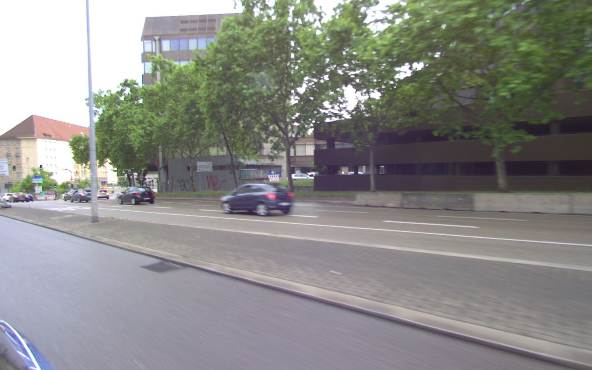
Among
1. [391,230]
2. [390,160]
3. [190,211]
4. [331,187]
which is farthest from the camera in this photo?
[331,187]

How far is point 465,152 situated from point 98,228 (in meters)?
24.1

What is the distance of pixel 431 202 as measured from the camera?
17.0 m

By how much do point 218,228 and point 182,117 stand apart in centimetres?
2684

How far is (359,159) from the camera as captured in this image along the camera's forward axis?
30.6 meters

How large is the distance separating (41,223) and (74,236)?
4.84 meters

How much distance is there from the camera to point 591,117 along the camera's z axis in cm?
2232

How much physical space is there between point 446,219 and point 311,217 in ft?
16.6

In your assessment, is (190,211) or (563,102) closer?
(190,211)

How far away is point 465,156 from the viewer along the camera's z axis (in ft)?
81.7

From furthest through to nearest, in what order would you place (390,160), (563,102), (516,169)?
(516,169) > (390,160) > (563,102)

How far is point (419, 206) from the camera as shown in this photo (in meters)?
17.3

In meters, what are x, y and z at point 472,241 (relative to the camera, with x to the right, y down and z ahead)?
(3.89, 1.20, 7.37)

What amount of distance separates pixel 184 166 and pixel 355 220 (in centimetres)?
4240

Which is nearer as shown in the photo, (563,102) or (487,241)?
(487,241)

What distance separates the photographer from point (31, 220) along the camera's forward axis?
583 inches

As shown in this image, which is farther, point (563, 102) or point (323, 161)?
point (323, 161)

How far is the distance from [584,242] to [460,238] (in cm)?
238

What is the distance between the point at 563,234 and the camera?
8.18 metres

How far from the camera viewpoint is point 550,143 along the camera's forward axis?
71.3 ft

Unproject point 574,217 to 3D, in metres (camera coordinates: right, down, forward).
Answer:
(9.65, 1.10, 11.69)

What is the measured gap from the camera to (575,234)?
8.19 meters

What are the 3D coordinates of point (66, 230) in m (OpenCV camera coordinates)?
(-7.82, 1.50, 11.09)
